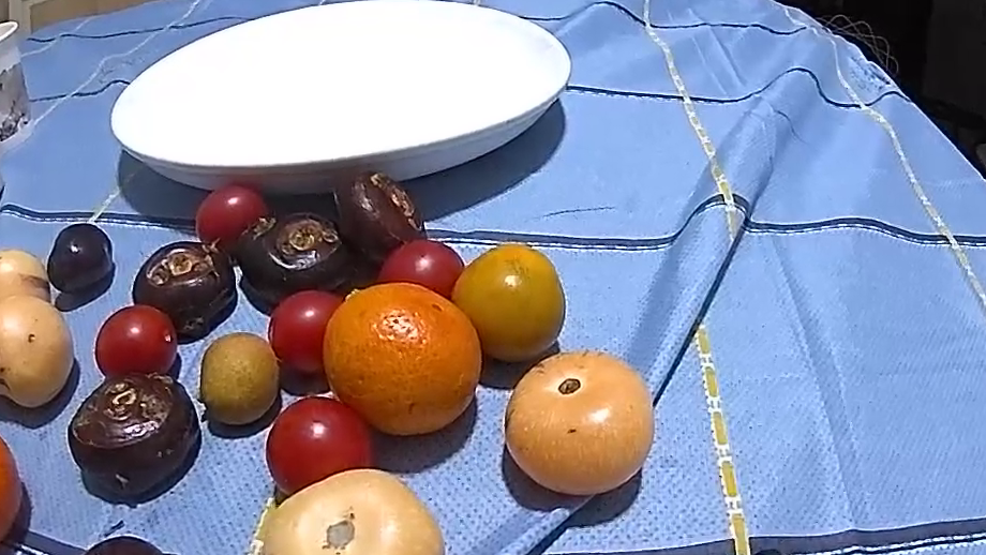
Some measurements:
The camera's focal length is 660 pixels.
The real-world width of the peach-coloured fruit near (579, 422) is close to 4.1 cm.
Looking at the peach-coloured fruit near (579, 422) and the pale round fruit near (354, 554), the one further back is the peach-coloured fruit.
